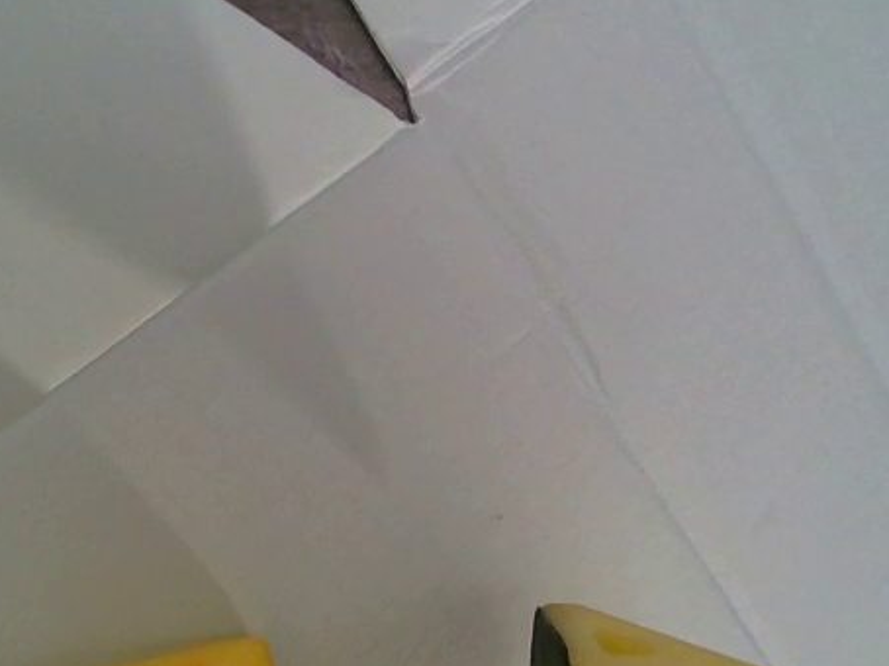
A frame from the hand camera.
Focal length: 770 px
Input: Calculate the gripper-frame translation, excluding approach, that aligns the gripper with the paper box at (551, 283).
Output: 20 mm right, then 38 mm up.
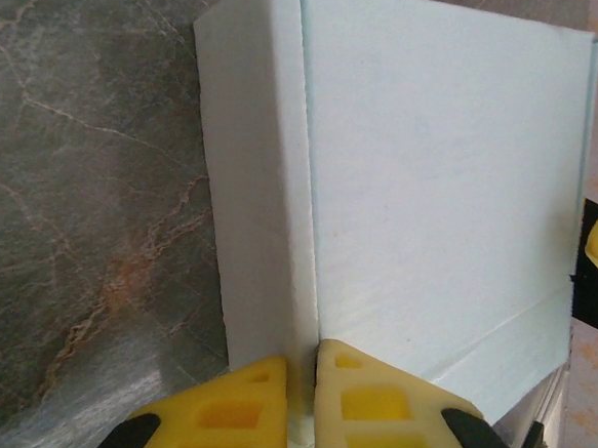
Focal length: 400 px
Input: Calculate the gripper-frame translation, excluding approach, that aligns the gripper with the paper box at (433, 194).
Output: 36 mm right, then 30 mm up.
